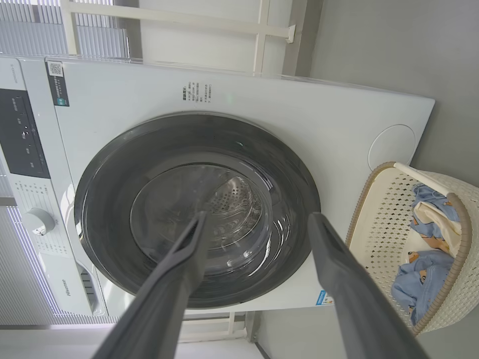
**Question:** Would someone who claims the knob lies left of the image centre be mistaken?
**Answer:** no

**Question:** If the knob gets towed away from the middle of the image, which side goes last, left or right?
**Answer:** right

